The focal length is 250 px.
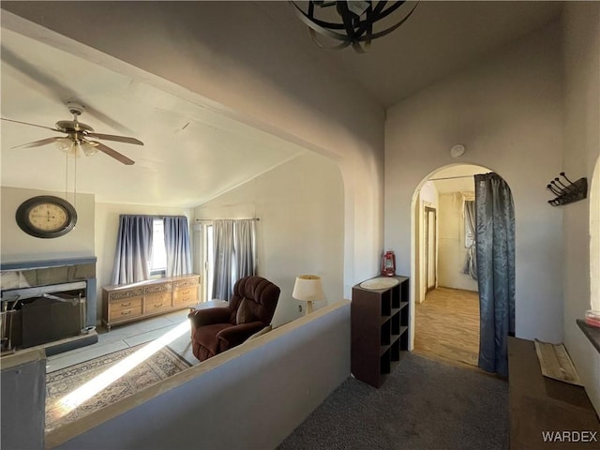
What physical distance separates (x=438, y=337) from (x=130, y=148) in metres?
4.40

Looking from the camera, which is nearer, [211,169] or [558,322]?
[558,322]

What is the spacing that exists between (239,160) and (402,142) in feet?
7.25

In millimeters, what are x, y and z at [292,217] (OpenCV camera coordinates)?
(-110, -125, 3883)

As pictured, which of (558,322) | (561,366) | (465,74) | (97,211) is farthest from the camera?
(97,211)

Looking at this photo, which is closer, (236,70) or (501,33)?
(236,70)

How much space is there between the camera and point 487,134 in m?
2.39

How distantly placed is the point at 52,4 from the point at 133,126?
1.72 metres

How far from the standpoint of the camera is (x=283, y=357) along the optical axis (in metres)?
1.70

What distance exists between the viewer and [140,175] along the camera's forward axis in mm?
3574

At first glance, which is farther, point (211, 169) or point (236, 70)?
point (211, 169)

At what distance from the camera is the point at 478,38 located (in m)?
2.14

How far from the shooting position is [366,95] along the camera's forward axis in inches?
105

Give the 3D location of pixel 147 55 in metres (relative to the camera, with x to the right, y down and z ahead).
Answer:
(-0.63, -0.70, 1.02)

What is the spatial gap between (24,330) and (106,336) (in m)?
0.95

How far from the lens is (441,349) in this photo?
296cm

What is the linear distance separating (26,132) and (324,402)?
3.49 m

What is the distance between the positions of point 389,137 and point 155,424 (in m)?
3.22

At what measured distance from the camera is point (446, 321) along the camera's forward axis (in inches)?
151

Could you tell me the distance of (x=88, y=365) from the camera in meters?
3.09

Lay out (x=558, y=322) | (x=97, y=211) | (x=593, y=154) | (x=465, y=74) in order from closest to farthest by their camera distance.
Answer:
1. (x=593, y=154)
2. (x=558, y=322)
3. (x=465, y=74)
4. (x=97, y=211)

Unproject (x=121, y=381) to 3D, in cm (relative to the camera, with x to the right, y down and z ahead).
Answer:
(-200, 175, 277)

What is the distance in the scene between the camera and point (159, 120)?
2.32m
